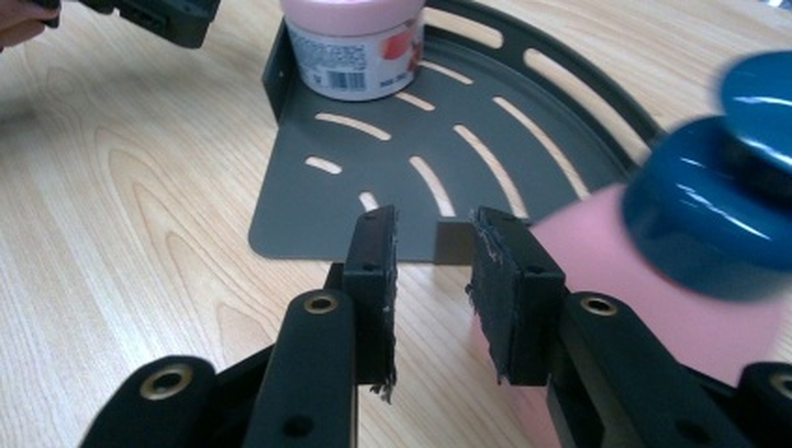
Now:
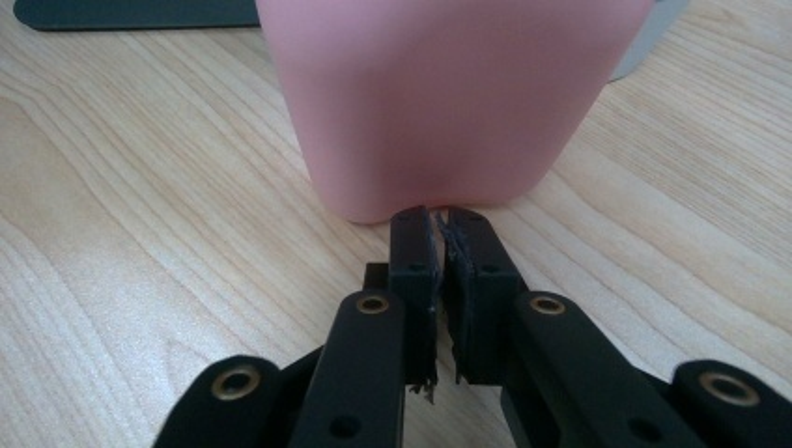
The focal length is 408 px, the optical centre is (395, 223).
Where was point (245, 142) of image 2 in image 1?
[419, 368]
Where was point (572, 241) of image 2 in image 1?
out of view
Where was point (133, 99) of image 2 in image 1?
hidden
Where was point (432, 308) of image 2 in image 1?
on the gripper
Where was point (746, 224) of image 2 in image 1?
out of view
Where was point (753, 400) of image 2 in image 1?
on the gripper
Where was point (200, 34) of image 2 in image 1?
hidden
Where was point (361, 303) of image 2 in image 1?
on the gripper
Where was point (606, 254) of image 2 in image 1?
out of view
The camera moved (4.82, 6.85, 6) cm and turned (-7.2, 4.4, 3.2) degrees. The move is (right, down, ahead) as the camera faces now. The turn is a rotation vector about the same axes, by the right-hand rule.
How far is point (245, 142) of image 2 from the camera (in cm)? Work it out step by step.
Same point in image 1: (419, 368)
Lens distortion: small
With the camera's turn undone = (419, 368) rotated by (7.2, -4.4, -3.2) degrees = (394, 312)
Parallax in y = 312 - 142 = 170 px
Pixels from centre = 312 - 223 = 89 px
Depth = (focal length * move down - pixels from centre * move ahead) / parallax = (408 * 6.85 - 89 * 6) / 170 = (2794.8 - 534) / 170 = 2260.8 / 170 = 13.3 cm
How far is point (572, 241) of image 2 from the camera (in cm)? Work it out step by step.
Same point in image 1: out of view, so can't triangulate
Depth by eye ~ 11.7 cm
